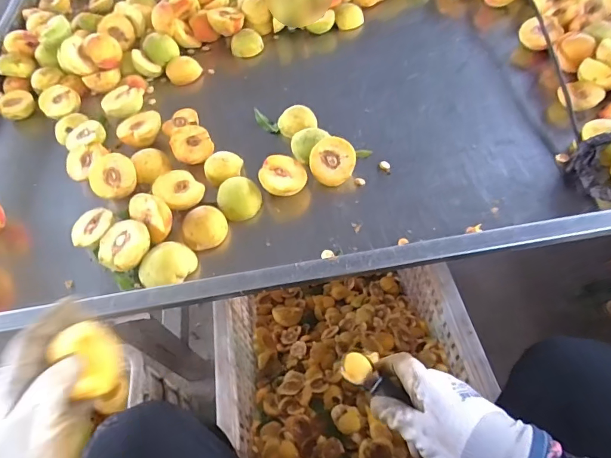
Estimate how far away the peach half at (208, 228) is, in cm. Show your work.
Edges: (181, 228), (228, 228)
Actual size ≈ 6.1 cm
Size in pixels = 228 - 181 = 47 px
Focal length ≈ 410 px
Distance = focal length * actual size / size in pixels = 410 * 6.1 / 47 = 53.2 cm
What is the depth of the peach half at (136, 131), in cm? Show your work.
Edges: (116, 128), (160, 128)
Actual size ≈ 6.9 cm
Size in pixels = 160 - 116 = 44 px
Distance = focal length * actual size / size in pixels = 410 * 6.9 / 44 = 64.3 cm
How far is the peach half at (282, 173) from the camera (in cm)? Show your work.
Edges: (257, 176), (307, 176)
Actual size ≈ 6.7 cm
Size in pixels = 307 - 257 = 50 px
Distance = focal length * actual size / size in pixels = 410 * 6.7 / 50 = 54.9 cm
